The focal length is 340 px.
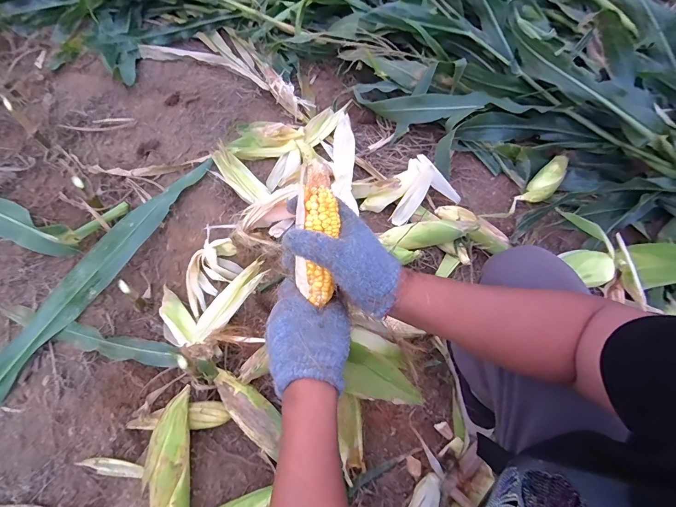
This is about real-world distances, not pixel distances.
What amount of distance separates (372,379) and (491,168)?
2.963 ft

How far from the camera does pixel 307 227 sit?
35.3cm

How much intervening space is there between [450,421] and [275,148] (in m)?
0.91

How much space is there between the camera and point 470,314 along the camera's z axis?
0.35 metres

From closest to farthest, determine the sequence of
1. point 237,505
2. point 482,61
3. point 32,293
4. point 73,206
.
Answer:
point 237,505
point 32,293
point 73,206
point 482,61

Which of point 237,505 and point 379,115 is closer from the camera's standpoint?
point 237,505

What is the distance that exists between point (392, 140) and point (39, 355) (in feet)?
3.65

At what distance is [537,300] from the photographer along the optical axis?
0.36 m

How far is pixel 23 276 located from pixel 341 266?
0.97m

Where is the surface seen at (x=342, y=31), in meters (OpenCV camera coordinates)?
(0.017, -0.760, 1.177)

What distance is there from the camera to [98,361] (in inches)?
30.64

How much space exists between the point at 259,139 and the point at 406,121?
48.4cm

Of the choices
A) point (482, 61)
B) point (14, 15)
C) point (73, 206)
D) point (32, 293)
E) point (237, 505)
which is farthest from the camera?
point (14, 15)

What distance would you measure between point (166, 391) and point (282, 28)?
1.28 meters

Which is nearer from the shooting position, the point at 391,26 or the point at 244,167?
the point at 244,167

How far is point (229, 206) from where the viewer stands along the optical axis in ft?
3.26

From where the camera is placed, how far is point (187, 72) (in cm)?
133.3

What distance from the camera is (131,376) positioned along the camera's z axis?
77.7 cm

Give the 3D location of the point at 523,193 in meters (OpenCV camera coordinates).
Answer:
(0.549, -0.176, 1.019)

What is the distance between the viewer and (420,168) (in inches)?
40.18

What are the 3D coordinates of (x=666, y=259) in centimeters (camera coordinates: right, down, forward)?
(81.8, 1.4, 85.7)

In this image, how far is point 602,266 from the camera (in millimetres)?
904

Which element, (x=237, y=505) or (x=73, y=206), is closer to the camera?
(x=237, y=505)
